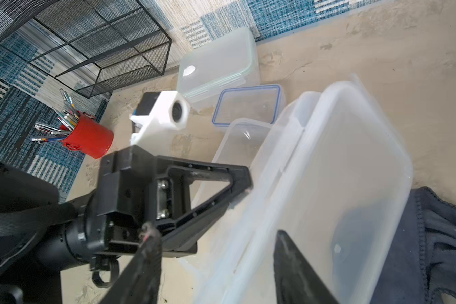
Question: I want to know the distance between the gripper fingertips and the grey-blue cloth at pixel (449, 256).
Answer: My estimate: 0.306 meters.

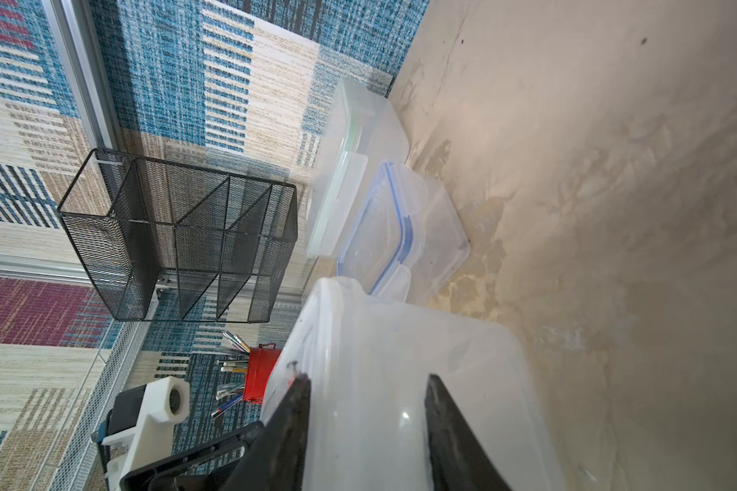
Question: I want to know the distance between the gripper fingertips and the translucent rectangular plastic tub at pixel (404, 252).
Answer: My estimate: 0.095 meters.

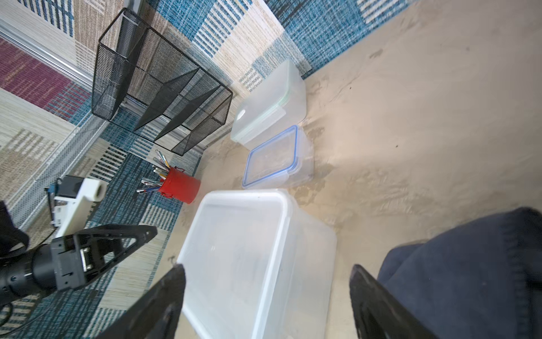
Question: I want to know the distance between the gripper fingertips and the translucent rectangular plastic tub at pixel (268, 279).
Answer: My estimate: 0.075 meters.

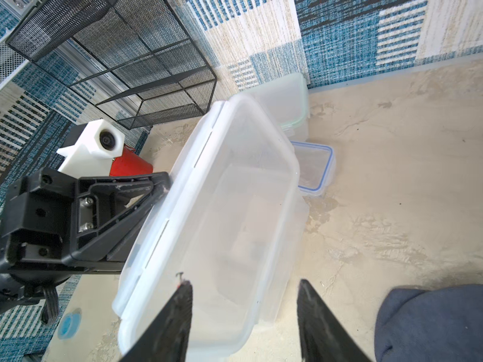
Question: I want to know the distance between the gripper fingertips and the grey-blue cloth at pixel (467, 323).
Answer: My estimate: 0.290 meters.

